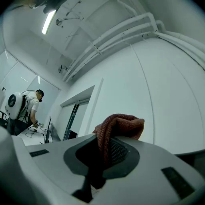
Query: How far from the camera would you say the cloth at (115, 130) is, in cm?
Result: Approx. 9.3 cm.
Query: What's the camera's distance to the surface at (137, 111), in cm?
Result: Approx. 31.3 cm.
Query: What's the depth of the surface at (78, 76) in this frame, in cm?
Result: Approx. 247.9 cm.
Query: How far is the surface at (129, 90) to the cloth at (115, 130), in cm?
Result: Approx. 39.7 cm.
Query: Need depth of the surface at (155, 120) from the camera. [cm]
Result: Approx. 23.2 cm.
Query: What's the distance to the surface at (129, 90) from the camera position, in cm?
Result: Approx. 42.1 cm.
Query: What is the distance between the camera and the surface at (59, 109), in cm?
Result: Approx. 212.5 cm.
